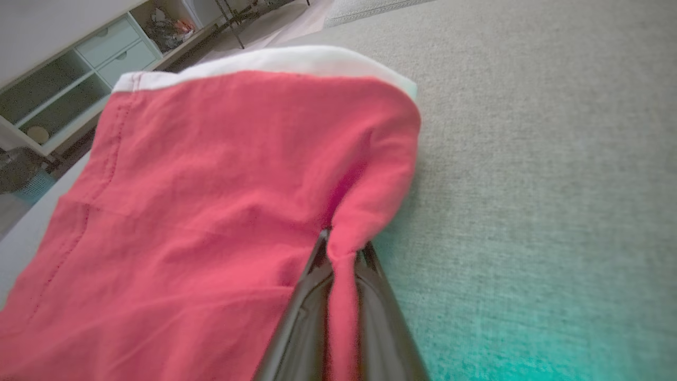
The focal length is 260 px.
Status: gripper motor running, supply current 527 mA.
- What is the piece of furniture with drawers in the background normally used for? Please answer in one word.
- Storage
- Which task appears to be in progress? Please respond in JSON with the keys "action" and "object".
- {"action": "gripping", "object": "red and white cloth"}
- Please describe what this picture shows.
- A dark gripper is pinching a piece of red fabric with a white edge on a grey textured surface, with a white shelving unit with drawers in the background.
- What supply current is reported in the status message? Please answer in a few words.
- 527 mA
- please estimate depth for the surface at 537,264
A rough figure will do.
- The depth is 8 centimeters.
